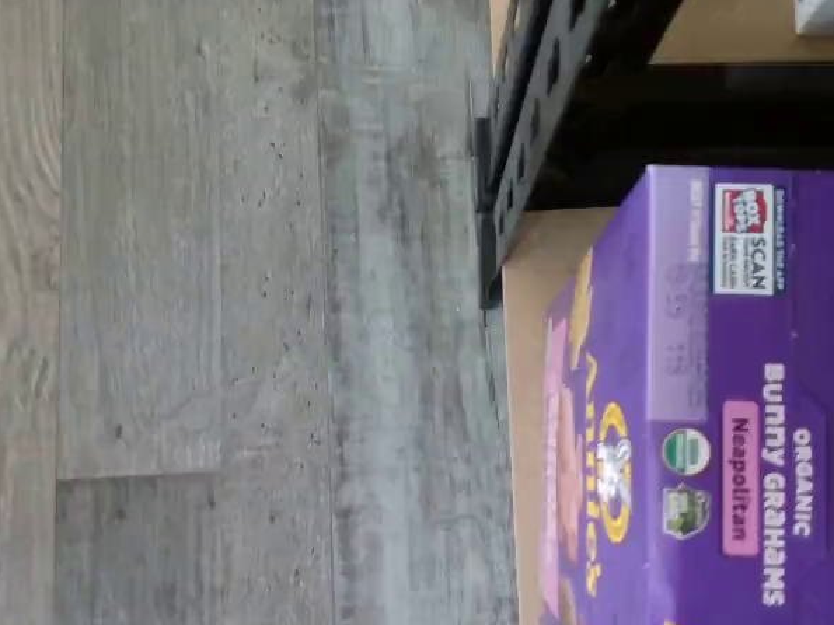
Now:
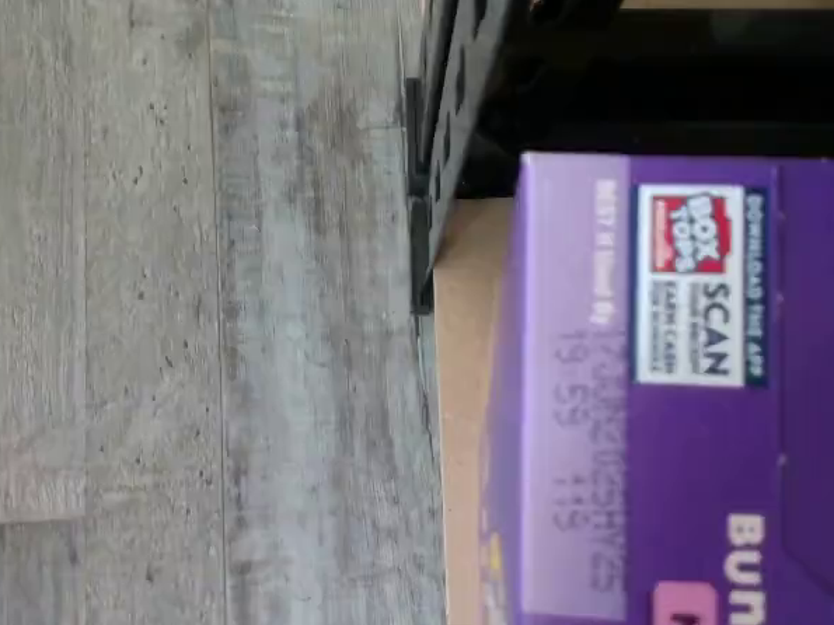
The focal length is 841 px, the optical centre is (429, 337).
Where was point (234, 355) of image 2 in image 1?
[337, 341]
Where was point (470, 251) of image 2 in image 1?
[531, 252]
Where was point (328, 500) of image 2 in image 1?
[413, 459]
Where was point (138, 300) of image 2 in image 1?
[262, 297]
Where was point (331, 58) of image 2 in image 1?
[414, 103]
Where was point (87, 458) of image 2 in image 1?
[223, 423]
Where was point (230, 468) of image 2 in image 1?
[335, 432]
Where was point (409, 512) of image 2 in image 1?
[480, 469]
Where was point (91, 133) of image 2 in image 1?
[225, 166]
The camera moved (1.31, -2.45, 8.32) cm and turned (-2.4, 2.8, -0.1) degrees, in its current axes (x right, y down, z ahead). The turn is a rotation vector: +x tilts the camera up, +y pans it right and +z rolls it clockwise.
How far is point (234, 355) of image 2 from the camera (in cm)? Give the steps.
Match in image 1: (337, 341)
Lens distortion: small
Without the rotation = (337, 341) rotated by (2.4, -2.8, 0.1) degrees = (295, 305)
Disparity in x = 295 - 234 = 61 px
Pixels from centre = 295 - 429 = -134 px
Depth = (focal length * move right - pixels from centre * move ahead) / disparity = (841 * 1.31 - (-134) * 8.32) / 61 = (1101.71 - (-1114.88)) / 61 = 2216.59 / 61 = 36.3 cm
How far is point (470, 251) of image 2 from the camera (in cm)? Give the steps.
Match in image 1: (531, 252)
Lens distortion: small
Without the rotation = (531, 252) rotated by (2.4, -2.8, 0.1) degrees = (490, 217)
Disparity in y = 217 - 251 = -34 px
Pixels from centre = 217 - 337 = -120 px
Depth = (focal length * move down - pixels from centre * move ahead) / disparity = (841 * (-2.45) - (-120) * 8.32) / (-34) = (-2060.45 - (-998.4)) / (-34) = -1062.05 / (-34) = 31.2 cm
